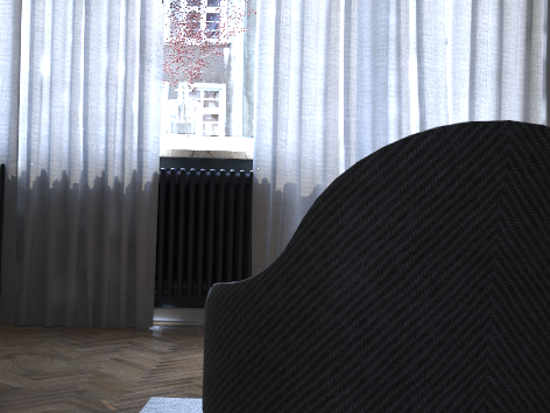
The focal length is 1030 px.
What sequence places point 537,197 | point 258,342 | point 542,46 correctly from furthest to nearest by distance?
point 542,46 → point 258,342 → point 537,197

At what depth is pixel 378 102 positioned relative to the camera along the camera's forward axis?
15.4 feet

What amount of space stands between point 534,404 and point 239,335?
411mm

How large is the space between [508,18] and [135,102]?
1763 millimetres

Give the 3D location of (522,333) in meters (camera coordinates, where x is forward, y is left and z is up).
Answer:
(1.34, -0.32, -0.17)

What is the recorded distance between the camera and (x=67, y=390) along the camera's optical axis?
348cm

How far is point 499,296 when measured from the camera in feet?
4.34

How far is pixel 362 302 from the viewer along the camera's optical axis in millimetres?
1332

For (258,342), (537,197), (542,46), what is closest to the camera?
(537,197)

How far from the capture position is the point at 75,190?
4792 mm

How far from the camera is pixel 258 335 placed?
4.67ft

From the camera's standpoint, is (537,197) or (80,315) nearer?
(537,197)

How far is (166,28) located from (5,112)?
0.89m

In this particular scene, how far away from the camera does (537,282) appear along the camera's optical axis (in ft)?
4.39

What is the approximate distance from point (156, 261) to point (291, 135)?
2.92 feet

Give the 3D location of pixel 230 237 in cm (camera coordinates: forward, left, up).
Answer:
(482, 21, -14)

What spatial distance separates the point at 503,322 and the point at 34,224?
3784 millimetres

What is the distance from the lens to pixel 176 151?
4928 mm

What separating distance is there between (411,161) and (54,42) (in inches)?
148

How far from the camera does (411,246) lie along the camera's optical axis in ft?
4.28

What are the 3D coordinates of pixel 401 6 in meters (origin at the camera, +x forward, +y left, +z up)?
(4.66, -0.58, 0.91)

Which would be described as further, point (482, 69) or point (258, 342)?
point (482, 69)

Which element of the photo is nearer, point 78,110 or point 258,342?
point 258,342
